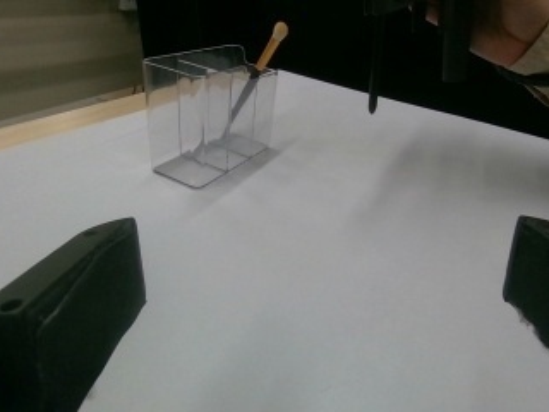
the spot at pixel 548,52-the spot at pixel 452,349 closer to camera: the spot at pixel 452,349
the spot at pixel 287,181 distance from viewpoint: 36.6cm
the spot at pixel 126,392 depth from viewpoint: 17.7cm
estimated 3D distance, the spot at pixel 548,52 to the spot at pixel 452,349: 28.5cm
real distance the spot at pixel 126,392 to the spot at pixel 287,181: 23.5cm
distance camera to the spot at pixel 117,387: 17.9cm
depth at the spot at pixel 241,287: 24.1cm
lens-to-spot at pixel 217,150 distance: 33.6cm
